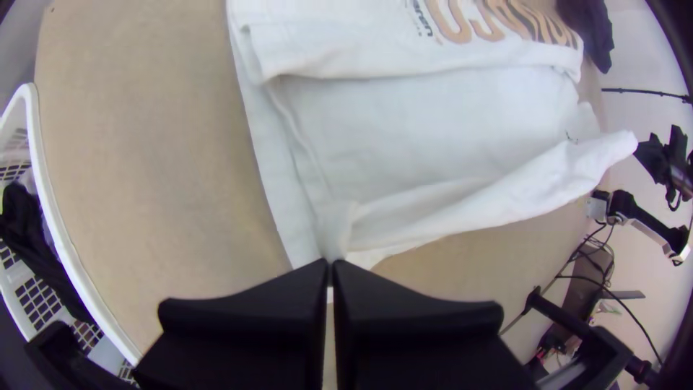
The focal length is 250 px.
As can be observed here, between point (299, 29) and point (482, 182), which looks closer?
point (299, 29)

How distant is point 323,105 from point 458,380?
193mm

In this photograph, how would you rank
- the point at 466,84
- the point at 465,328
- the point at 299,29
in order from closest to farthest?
1. the point at 465,328
2. the point at 299,29
3. the point at 466,84

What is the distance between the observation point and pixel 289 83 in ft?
0.591

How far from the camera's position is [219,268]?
19.5cm

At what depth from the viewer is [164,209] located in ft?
0.573

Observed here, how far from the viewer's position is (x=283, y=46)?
0.172 metres

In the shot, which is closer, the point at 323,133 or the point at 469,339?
the point at 469,339

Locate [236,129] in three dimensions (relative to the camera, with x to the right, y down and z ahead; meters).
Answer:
(-0.071, -0.054, 0.178)

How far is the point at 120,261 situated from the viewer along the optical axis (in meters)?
0.170

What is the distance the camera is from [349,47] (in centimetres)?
18.2

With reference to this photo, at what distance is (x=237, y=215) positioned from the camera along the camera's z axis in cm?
19.0

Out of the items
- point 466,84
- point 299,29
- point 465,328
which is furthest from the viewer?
point 466,84

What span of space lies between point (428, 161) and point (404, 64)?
0.304ft

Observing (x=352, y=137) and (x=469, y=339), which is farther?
(x=352, y=137)

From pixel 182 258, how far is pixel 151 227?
0.038 meters

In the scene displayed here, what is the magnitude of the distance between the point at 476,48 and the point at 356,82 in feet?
0.541

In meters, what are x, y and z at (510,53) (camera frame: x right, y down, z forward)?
(0.242, -0.195, 0.223)

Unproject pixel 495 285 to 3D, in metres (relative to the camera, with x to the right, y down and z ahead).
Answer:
(0.242, 0.125, 0.287)

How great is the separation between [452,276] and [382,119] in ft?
0.640

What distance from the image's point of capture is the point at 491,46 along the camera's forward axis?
214 millimetres

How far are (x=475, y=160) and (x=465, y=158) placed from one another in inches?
0.58

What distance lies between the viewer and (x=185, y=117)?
0.166 meters
